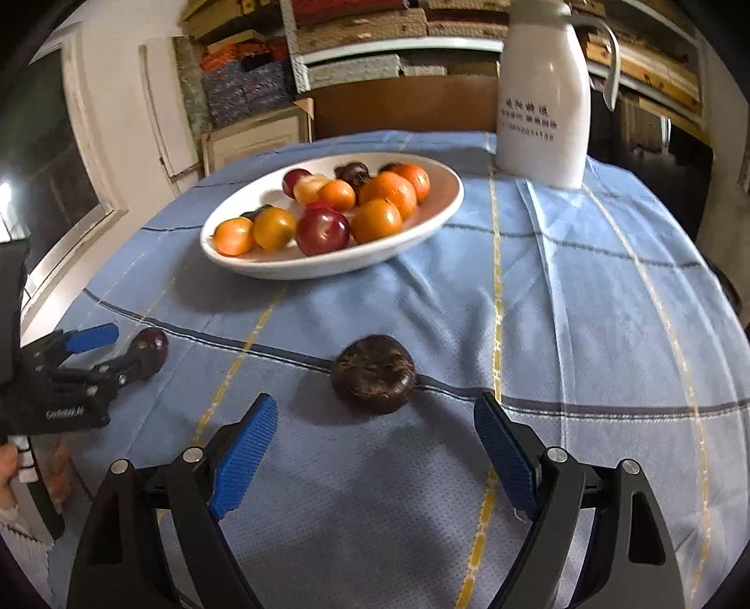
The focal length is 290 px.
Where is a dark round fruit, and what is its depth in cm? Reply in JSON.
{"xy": [373, 377], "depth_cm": 13.0}
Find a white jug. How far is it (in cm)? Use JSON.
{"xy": [545, 98], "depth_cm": 22.7}
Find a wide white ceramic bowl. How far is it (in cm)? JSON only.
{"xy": [287, 263], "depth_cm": 17.0}
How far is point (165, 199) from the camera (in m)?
1.06
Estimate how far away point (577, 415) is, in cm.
12.0
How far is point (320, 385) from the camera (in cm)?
15.4
